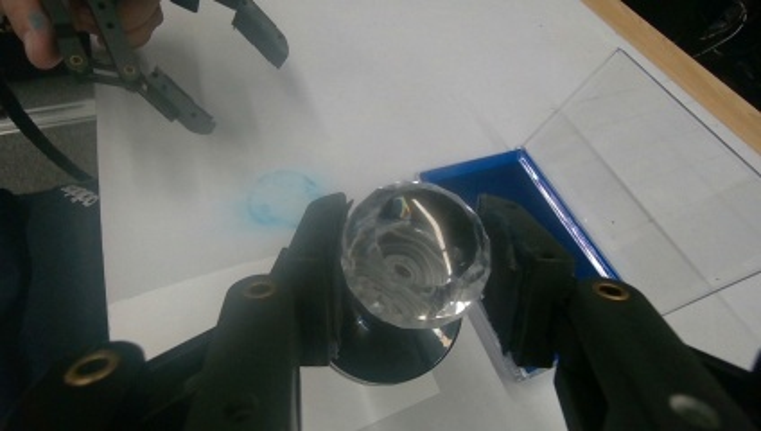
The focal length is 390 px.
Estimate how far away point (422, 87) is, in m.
0.328
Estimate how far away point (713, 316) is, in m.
0.243
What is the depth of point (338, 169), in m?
0.269
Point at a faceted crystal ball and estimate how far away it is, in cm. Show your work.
Pixel: (415, 259)
Opposite edges: (341, 255), (489, 255)
Apparent span = 489 - 341 = 148 px
Actual span ≈ 3.2 cm
Depth = focal length * actual span / apparent span = 390 * 3.2 / 148 = 8.4 cm
